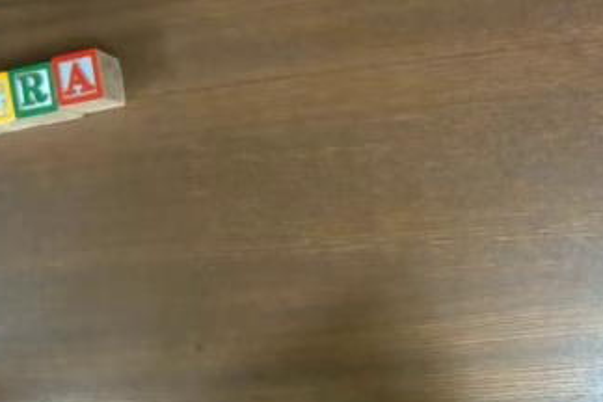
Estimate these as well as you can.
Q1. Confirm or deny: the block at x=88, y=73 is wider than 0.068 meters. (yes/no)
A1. No

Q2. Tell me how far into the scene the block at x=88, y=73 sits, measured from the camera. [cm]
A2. 36 centimeters

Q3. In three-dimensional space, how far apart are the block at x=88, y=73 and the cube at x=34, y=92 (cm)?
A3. 4 centimeters

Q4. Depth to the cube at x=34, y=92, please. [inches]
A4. 14 inches

